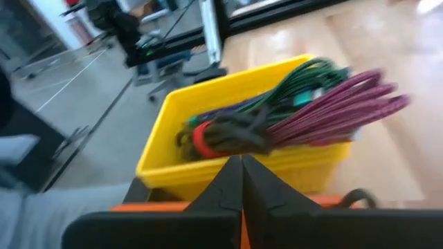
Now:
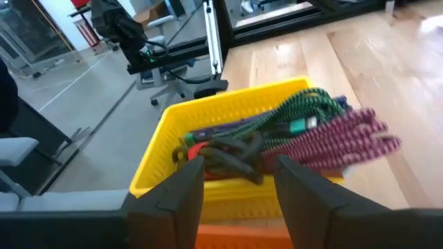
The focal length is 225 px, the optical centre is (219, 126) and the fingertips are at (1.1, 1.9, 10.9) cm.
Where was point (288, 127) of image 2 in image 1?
[292, 102]
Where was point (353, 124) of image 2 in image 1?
[359, 88]
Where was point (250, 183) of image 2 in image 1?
[259, 155]
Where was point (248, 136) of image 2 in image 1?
[254, 109]
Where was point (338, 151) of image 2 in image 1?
[345, 116]
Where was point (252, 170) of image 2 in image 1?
[261, 140]
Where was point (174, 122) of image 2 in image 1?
[175, 108]
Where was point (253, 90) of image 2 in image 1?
[255, 70]
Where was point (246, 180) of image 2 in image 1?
[254, 153]
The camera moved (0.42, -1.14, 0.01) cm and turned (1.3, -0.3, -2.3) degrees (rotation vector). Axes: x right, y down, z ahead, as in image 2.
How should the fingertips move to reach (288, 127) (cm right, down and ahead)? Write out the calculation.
Same point in image 1: (292, 102)
Lens distortion: small
Without the rotation = (292, 102) rotated by (-1.3, 0.3, 2.3) degrees = (294, 110)
Disparity in y = 110 - 127 = -17 px
Pixels from centre = 110 - 126 = -16 px
Depth = (focal length * move down - pixels from centre * move ahead) / disparity = (225 * (-1.14) - (-16) * 0.01) / (-17) = (-256.5 - (-0.16)) / (-17) = -256.34 / (-17) = 15.1 cm
Right of the camera = (x - centre x) * depth / focal length = (288 - 219) * 15.1 / 225 = 4.6 cm
Down from the camera = (y - centre y) * depth / focal length = (127 - 126) * 15.1 / 225 = 0.1 cm
Offset = (right, down, depth) - fingertips = (4.6, 0.1, 15.1) - (1.1, 1.9, 10.9) = (3.5, -1.8, 4.2) cm
Between the fingers? no
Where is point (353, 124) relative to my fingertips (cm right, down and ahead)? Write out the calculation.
Same point in image 1: (359, 88)
Lens distortion: small
Without the rotation = (359, 88) rotated by (-1.3, 0.3, 2.3) degrees = (361, 99)
Disparity in y = 99 - 124 = -25 px
Pixels from centre = 99 - 126 = -27 px
Depth = (focal length * move down - pixels from centre * move ahead) / disparity = (225 * (-1.14) - (-27) * 0.01) / (-25) = (-256.5 - (-0.27)) / (-25) = -256.23 / (-25) = 10.2 cm
Right of the camera = (x - centre x) * depth / focal length = (353 - 219) * 10.2 / 225 = 6.1 cm
Down from the camera = (y - centre y) * depth / focal length = (124 - 126) * 10.2 / 225 = -0.1 cm
Offset = (right, down, depth) - fingertips = (6.1, -0.1, 10.2) - (1.1, 1.9, 10.9) = (5.0, -2.0, -0.7) cm
Between the fingers? no
